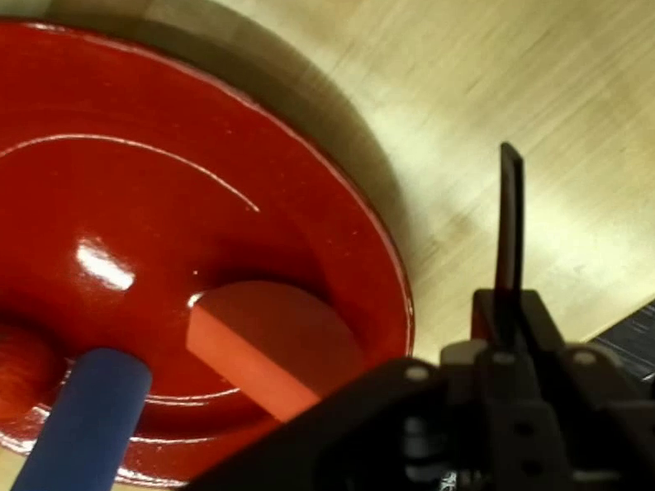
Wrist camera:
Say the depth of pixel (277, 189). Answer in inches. The camera is 9.5 inches from pixel (277, 189).
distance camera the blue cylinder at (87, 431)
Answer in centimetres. It's 28.7 centimetres away.
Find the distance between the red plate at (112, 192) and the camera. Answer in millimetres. Estimated at 263 millimetres.
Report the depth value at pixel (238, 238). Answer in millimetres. About 269 millimetres from the camera.
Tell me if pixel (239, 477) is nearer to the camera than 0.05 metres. no
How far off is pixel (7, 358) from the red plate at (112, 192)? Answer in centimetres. The distance is about 9.7 centimetres.
